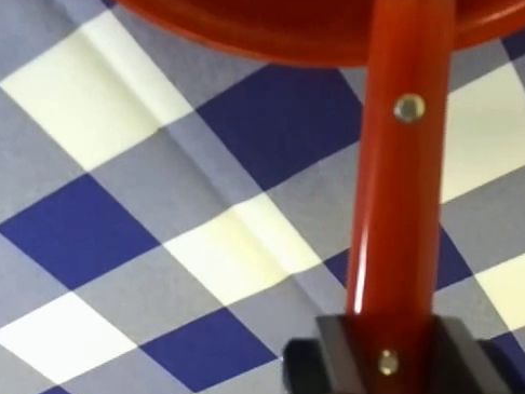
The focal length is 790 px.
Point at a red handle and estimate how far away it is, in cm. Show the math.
Position in the image: (391, 276)
Edge pixels: (355, 202), (439, 209)
Apparent size = √((439 - 355)² + (209 - 202)²) = 84 px
Physical size ≈ 1.6 cm
Depth = focal length · physical size / apparent size = 790 · 1.6 / 84 = 15.0 cm
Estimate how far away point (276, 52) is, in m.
0.18
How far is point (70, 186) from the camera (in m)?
0.27
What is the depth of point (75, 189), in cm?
27.3
